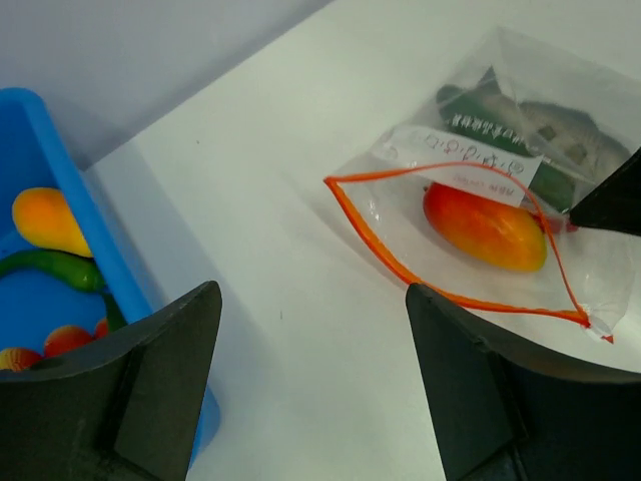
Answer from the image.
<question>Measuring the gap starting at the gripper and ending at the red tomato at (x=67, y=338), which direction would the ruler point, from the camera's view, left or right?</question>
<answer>left</answer>
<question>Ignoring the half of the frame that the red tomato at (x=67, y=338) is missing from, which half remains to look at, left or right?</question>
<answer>left</answer>
